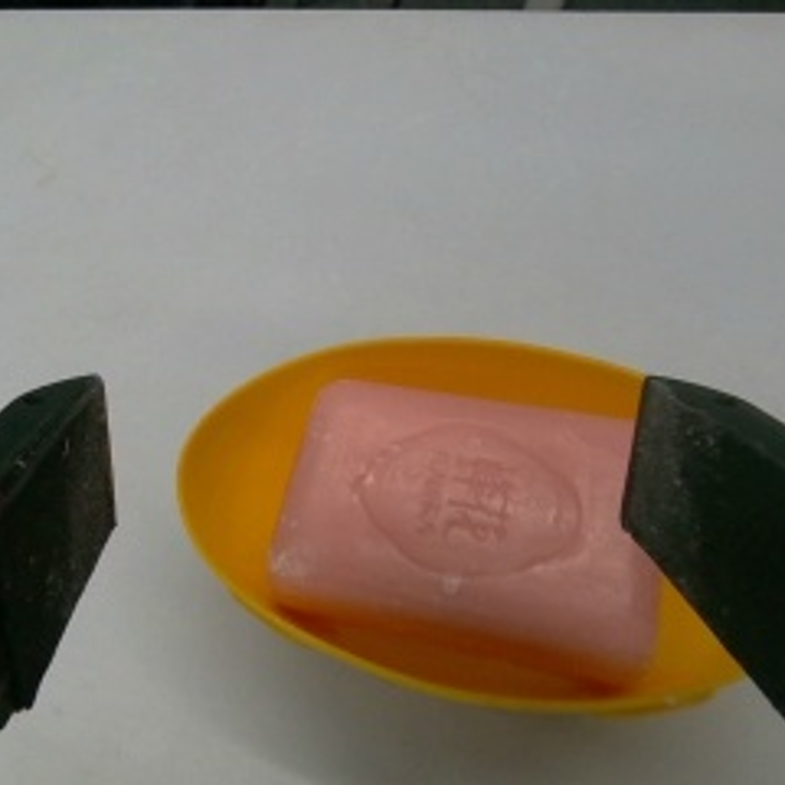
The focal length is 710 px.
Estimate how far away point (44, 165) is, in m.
0.31
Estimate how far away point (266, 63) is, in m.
0.32
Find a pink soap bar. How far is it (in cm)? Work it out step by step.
Position in the image: (453, 538)
Edge pixels: (451, 641), (508, 402)
Apparent size = sqrt((508 - 451)**2 + (641 - 402)**2) = 246 px
True size ~ 5.1 cm
Distance from the camera = focal length * true size / apparent size = 710 * 5.1 / 246 = 14.7 cm
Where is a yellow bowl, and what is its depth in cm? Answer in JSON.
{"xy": [246, 439], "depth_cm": 17.0}
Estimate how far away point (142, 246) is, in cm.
27.6
